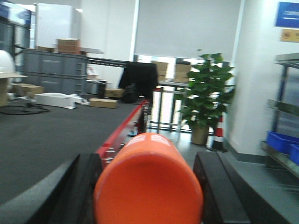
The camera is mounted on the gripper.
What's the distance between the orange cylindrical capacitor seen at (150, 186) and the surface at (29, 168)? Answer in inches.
28.1in.

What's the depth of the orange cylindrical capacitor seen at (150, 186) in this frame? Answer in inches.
3.6in.

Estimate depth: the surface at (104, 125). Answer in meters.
1.300m.

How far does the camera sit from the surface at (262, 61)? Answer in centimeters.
322.8cm.

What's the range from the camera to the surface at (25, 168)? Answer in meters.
0.687m.

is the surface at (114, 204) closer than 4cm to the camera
No.

